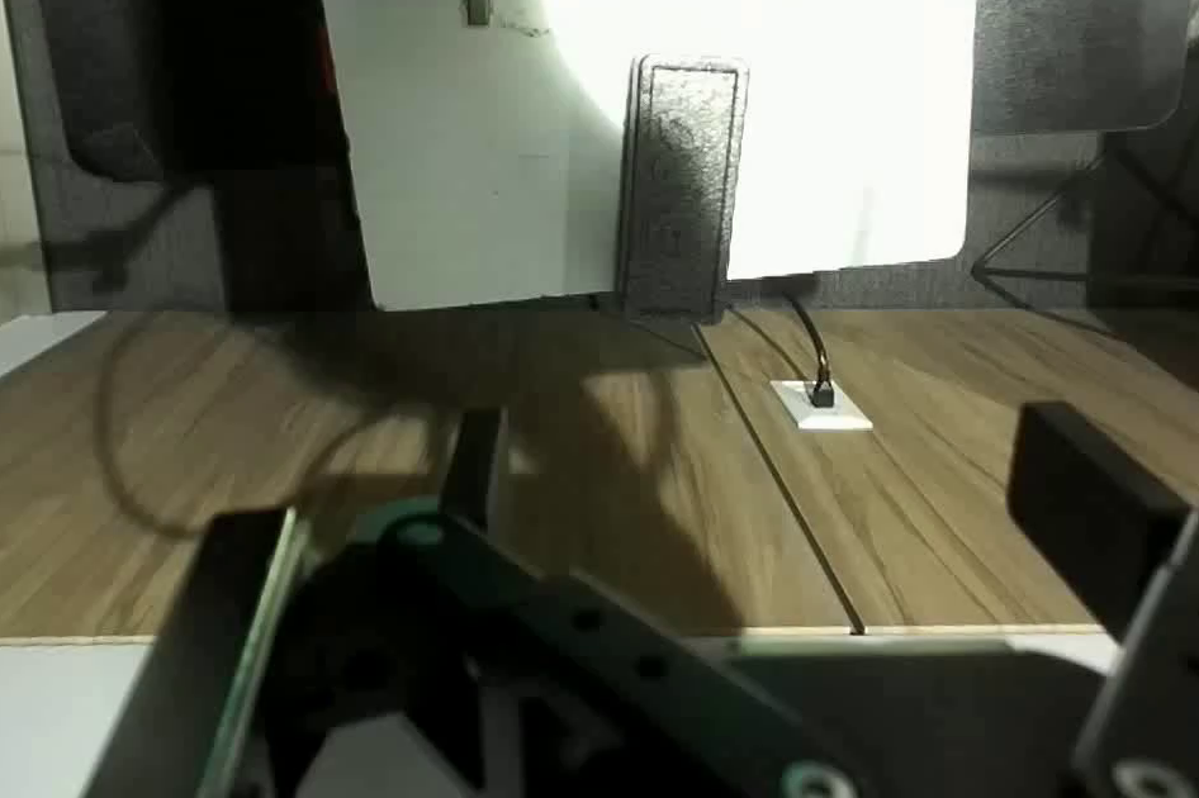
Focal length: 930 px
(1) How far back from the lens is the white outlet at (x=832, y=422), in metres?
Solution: 1.065
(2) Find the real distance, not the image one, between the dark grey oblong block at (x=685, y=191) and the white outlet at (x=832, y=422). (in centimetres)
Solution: 67.7
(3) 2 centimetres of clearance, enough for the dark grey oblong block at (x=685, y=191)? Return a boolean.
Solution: false
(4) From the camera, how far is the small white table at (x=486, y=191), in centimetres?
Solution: 45.5
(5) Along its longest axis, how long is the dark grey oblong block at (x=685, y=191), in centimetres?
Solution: 12.3
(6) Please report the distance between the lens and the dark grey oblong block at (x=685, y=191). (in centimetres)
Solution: 44.9
